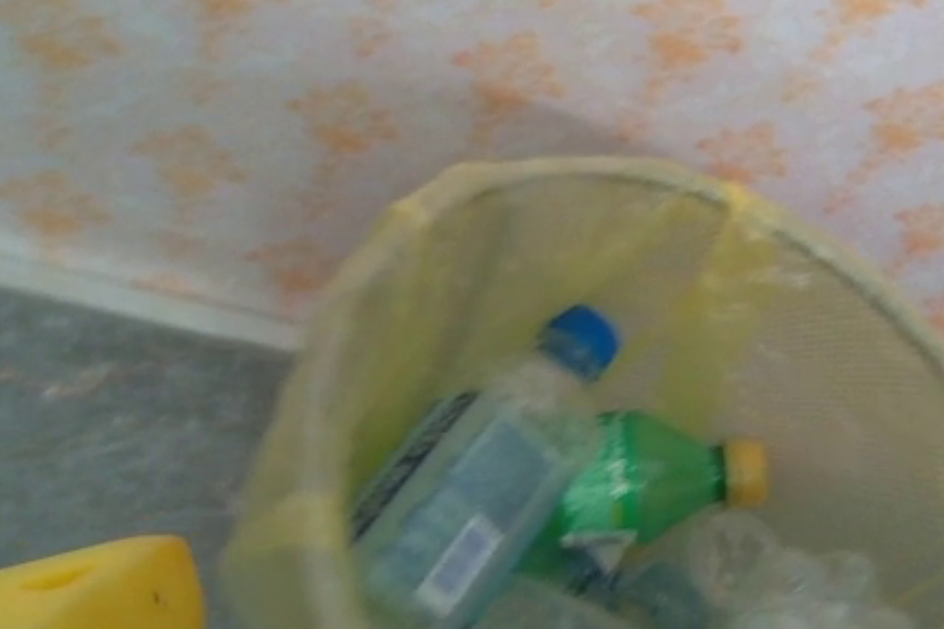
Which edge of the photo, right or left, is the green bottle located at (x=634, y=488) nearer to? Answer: Right.
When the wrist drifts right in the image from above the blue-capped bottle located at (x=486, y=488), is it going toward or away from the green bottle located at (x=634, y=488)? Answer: Toward.
